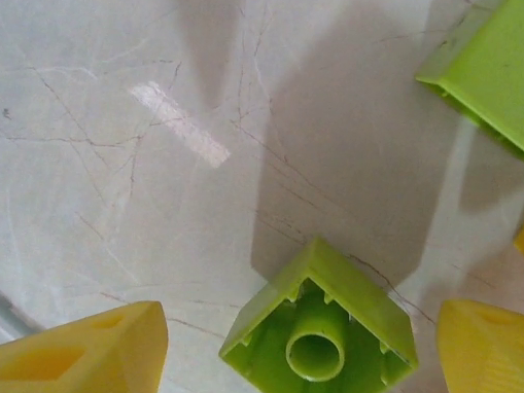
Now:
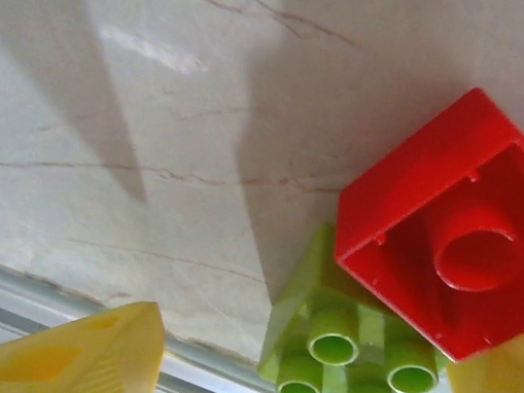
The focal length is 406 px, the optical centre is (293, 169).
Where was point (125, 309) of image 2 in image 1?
on the gripper
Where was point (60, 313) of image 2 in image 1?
out of view
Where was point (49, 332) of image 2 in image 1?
on the gripper
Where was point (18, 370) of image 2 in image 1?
on the gripper
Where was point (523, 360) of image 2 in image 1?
on the gripper
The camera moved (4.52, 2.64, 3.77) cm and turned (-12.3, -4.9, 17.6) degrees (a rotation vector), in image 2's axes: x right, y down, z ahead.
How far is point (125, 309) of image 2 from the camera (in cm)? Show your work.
In image 1: it moves with the camera, so can't triangulate
Estimated depth ≈ 8.4 cm
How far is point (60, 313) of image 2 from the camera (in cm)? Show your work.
In image 1: out of view, so can't triangulate
Estimated depth ≈ 11.4 cm
